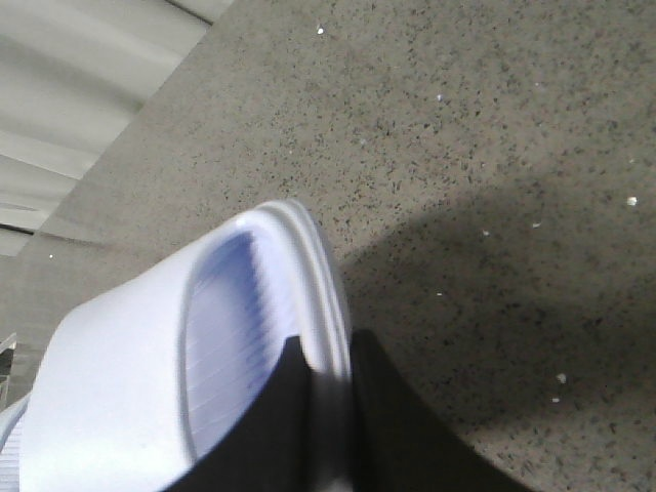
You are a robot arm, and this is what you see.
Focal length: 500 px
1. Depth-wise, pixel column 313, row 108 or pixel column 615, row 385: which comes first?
pixel column 615, row 385
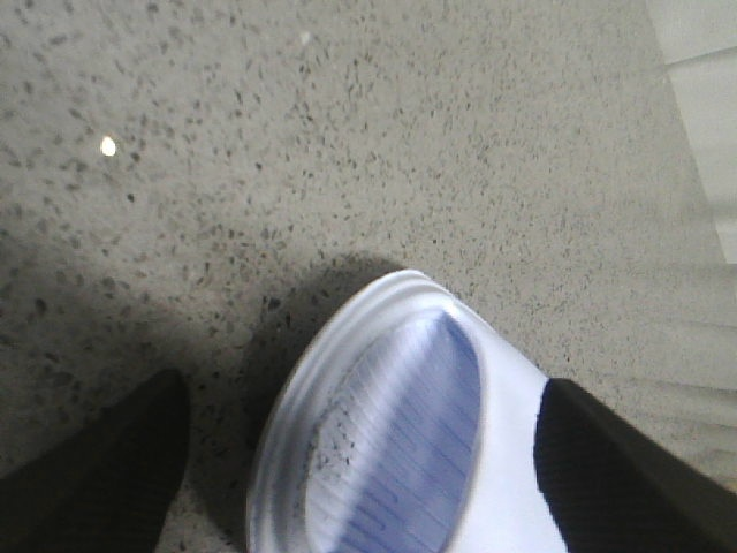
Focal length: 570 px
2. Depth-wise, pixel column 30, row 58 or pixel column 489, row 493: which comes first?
pixel column 30, row 58
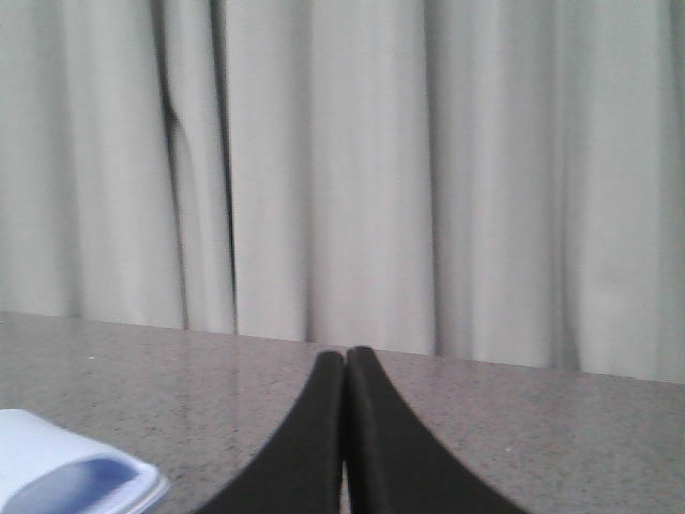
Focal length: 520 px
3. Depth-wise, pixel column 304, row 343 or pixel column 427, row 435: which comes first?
pixel column 427, row 435
